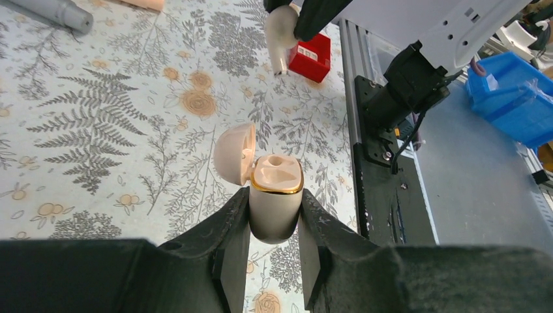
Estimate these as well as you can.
[request] distance camera the spot at pixel (x=303, y=246)
[reply] 112mm.
[request] How far back from the lens is the spot at pixel (x=482, y=32)?
[reply] 316mm.
[request] Tell which is farther away: the spot at pixel (x=507, y=182) or the spot at pixel (x=324, y=293).
[reply] The spot at pixel (x=507, y=182).
[request] Quick one: depth of the spot at pixel (x=435, y=154)?
[reply] 526mm.
